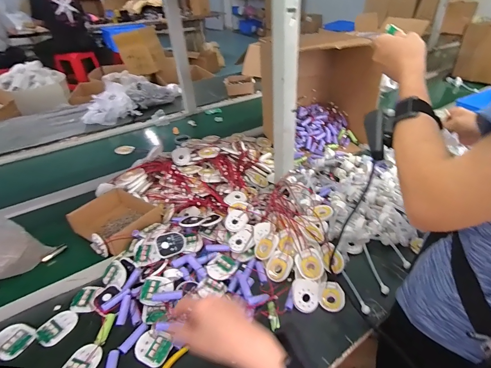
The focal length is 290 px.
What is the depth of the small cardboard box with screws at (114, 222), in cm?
69.3
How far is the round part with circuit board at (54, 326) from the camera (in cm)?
49.8
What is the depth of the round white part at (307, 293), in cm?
52.3
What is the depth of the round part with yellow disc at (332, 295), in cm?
52.9
